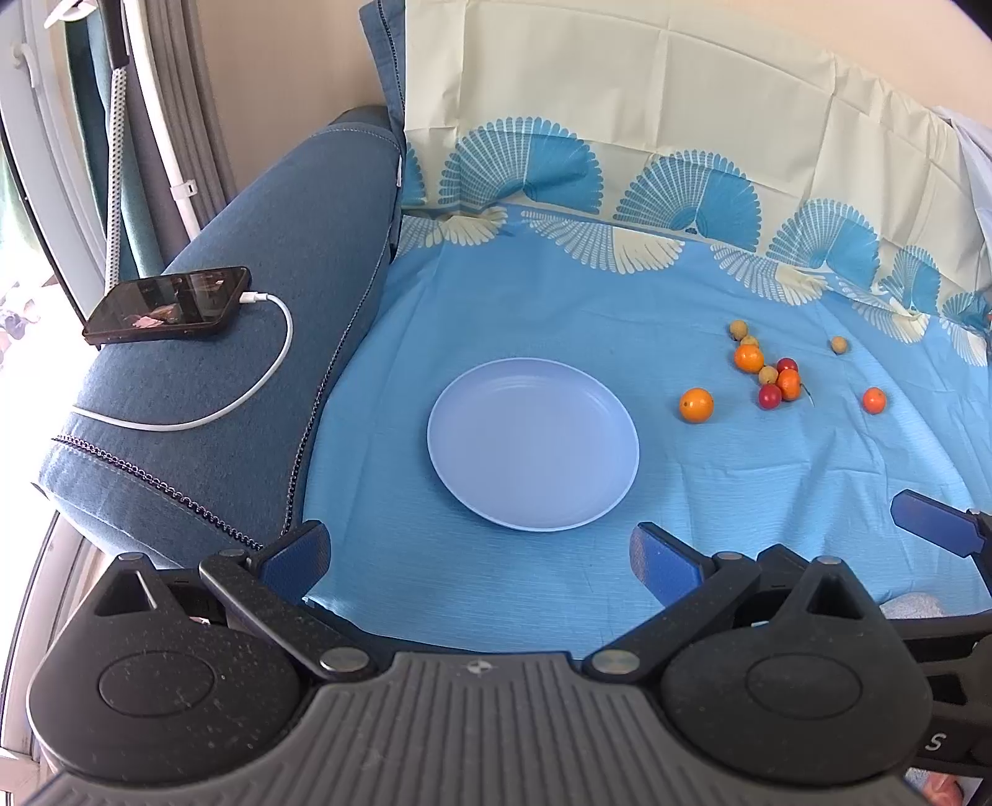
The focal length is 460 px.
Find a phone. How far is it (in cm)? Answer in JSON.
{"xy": [169, 304], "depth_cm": 29.8}
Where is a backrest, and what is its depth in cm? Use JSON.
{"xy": [620, 93], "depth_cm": 53.8}
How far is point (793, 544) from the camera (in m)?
0.359
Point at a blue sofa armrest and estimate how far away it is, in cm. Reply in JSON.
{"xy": [243, 380], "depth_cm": 30.1}
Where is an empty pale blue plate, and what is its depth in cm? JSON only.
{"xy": [534, 444], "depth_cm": 42.7}
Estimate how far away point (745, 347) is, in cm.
50.2
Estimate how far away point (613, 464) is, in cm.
40.9
